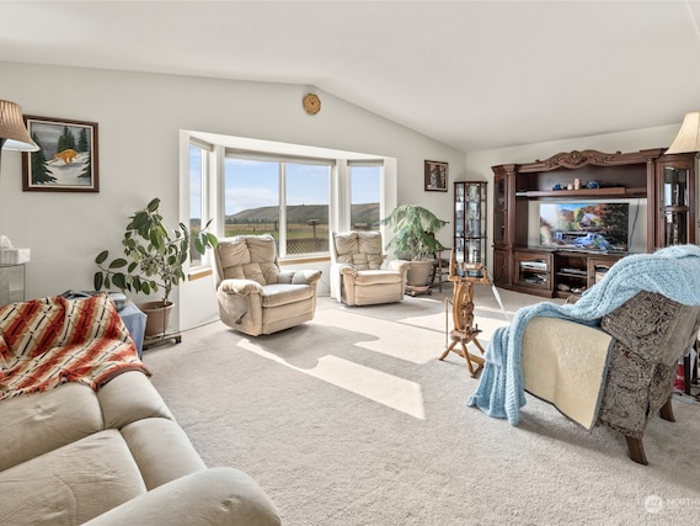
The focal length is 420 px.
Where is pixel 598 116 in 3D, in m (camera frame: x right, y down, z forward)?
(3.00, -1.77, 5.17)

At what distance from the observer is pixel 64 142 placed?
347 cm

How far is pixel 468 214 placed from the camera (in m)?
7.06

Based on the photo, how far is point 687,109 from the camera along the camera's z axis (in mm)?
4631

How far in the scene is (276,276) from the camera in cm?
462

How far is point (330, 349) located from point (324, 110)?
129 inches

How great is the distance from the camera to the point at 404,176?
6.54 m

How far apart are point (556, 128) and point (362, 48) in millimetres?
3139

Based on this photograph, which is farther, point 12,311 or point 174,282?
point 174,282

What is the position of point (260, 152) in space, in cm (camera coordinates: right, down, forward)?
(-122, -150, 568)

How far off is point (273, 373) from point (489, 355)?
153 centimetres

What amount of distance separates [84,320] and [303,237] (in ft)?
13.6

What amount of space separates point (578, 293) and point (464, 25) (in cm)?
377

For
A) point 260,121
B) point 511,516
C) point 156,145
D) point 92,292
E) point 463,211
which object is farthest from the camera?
point 463,211

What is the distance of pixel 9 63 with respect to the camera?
10.5ft

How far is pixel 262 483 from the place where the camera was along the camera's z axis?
180cm

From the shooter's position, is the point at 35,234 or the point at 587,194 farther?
the point at 587,194

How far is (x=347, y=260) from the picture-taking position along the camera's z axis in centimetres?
575

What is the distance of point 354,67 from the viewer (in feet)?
15.0

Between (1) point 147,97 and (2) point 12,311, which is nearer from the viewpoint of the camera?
(2) point 12,311

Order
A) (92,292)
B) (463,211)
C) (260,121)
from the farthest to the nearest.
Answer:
1. (463,211)
2. (260,121)
3. (92,292)

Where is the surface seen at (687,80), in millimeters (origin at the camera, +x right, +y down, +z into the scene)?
(3266, -1766, 4159)

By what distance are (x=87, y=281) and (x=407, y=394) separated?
2892 mm
